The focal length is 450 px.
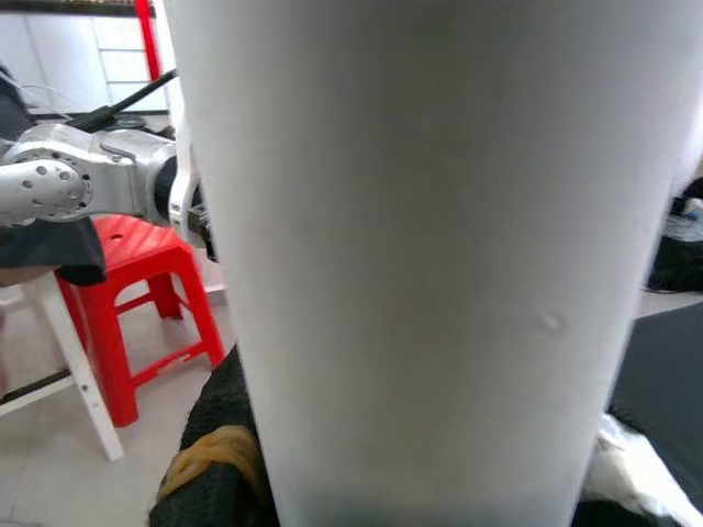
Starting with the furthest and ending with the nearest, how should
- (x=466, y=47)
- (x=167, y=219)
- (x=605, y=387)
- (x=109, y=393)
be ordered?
(x=109, y=393) → (x=167, y=219) → (x=605, y=387) → (x=466, y=47)

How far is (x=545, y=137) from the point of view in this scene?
43 mm

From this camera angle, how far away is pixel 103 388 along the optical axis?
97.3 centimetres

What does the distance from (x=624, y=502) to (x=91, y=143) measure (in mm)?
335

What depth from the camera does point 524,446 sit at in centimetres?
5.9

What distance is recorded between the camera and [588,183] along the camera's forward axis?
1.79 inches

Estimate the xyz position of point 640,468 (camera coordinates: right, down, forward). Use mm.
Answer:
(39, 29, 61)

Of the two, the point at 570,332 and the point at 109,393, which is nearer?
the point at 570,332

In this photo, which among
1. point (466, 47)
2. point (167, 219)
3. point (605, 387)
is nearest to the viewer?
point (466, 47)

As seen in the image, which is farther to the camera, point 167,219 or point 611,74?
point 167,219

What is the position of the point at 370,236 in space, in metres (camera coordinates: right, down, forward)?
(0.002, -0.002, 0.049)

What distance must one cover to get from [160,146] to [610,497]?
12.08 inches

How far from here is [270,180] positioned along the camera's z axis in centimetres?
5.0

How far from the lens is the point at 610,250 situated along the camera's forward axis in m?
0.05

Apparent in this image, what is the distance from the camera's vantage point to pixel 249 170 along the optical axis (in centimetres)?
5.1

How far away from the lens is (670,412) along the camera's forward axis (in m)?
0.34

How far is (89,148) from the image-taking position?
11.42 inches

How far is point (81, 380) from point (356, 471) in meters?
0.98

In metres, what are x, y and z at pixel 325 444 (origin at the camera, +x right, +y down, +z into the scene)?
(-0.004, 0.026, 0.061)

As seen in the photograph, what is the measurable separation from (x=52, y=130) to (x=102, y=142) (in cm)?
3.3

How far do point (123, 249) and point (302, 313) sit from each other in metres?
1.00

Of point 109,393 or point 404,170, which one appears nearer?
point 404,170

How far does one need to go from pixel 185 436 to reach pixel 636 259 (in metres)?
0.07
